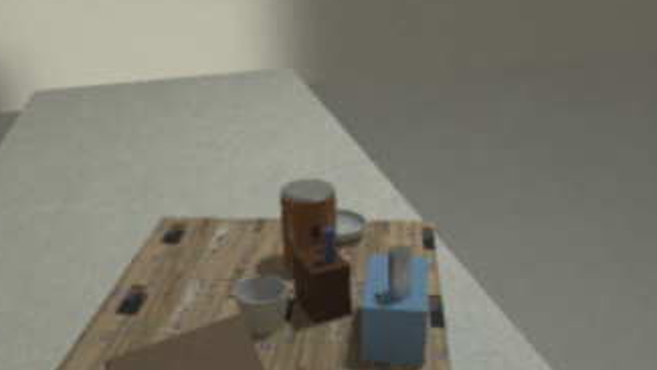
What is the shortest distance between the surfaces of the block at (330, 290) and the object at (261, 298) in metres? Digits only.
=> 0.022
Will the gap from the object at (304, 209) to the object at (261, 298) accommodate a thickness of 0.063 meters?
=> yep
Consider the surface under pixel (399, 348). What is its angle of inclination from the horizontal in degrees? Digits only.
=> 90
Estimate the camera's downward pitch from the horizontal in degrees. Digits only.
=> 22
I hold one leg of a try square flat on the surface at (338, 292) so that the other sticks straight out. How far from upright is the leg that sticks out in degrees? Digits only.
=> 90
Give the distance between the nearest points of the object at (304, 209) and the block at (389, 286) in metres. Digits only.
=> 0.094
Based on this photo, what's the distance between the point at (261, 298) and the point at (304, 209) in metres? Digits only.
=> 0.129
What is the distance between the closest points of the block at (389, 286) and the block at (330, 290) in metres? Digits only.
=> 0.020
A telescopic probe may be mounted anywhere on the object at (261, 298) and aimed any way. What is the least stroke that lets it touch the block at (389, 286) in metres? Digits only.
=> 0.090
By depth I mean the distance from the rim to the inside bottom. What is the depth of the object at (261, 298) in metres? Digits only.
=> 0.042
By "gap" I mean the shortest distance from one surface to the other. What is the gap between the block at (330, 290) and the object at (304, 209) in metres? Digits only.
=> 0.045
